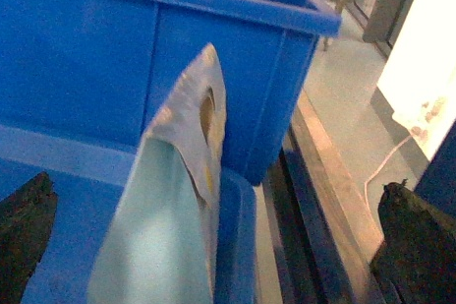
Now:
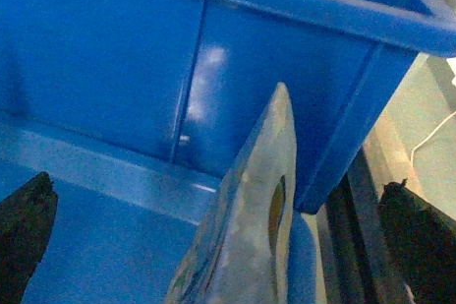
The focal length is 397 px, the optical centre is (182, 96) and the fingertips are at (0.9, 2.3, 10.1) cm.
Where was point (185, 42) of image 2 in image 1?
[145, 41]
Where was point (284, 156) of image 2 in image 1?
[212, 79]
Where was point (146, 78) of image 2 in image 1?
[116, 74]
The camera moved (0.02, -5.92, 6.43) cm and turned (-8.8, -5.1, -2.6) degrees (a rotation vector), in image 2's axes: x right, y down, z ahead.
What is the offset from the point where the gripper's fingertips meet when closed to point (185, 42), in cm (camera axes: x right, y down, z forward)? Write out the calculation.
Same point in image 1: (145, 41)
Lens distortion: small
Corrected for the turn = (145, 41) rotated by (8.8, 5.1, 2.6) degrees = (184, -24)
Parallax in y = -24 − 42 = -66 px
Pixels from centre = -24 − 96 = -120 px
Depth = (focal length × move down − pixels from centre × move ahead) ÷ parallax = (397 × (-5.92) − (-120) × 6.43) ÷ (-66) = (-2350.24 − (-771.6)) ÷ (-66) = -1578.64 ÷ (-66) = 23.9 cm
Right of the camera = (x − centre x) × depth ÷ focal length = (185 − 182) × 23.9 ÷ 397 = 0.2 cm
Down from the camera = (y − centre y) × depth ÷ focal length = (42 − 96) × 23.9 ÷ 397 = -3.3 cm
Offset = (right, down, depth) − fingertips = (0.2, -3.3, 23.9) − (0.9, 2.3, 10.1) = (-0.7, -5.6, 13.8) cm
Between the fingers? no
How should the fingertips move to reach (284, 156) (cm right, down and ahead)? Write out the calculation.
Same point in image 1: (212, 79)
Lens distortion: small
Corrected for the turn = (212, 79) rotated by (8.8, 5.1, 2.6) degrees = (251, 19)
Parallax in y = 19 − 156 = -137 px
Pixels from centre = 19 − 96 = -77 px
Depth = (focal length × move down − pixels from centre × move ahead) ÷ parallax = (397 × (-5.92) − (-77) × 6.43) ÷ (-137) = (-2350.24 − (-495.11)) ÷ (-137) = -1855.13 ÷ (-137) = 13.5 cm
Right of the camera = (x − centre x) × depth ÷ focal length = (284 − 182) × 13.5 ÷ 397 = 3.5 cm
Down from the camera = (y − centre y) × depth ÷ focal length = (156 − 96) × 13.5 ÷ 397 = 2.0 cm
Offset = (right, down, depth) − fingertips = (3.5, 2.0, 13.5) − (0.9, 2.3, 10.1) = (2.6, -0.3, 3.4) cm
Between the fingers? no
